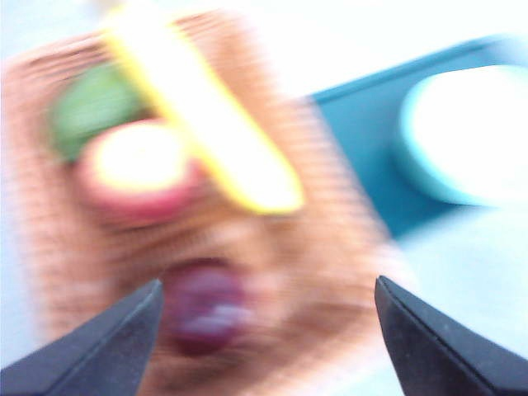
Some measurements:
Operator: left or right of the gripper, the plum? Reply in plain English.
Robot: Left, I think.
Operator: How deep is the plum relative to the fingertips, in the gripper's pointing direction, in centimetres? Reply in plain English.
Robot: 7.6 cm forward.
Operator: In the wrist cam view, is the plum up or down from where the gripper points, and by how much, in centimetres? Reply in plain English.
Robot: Go 6.4 cm down.
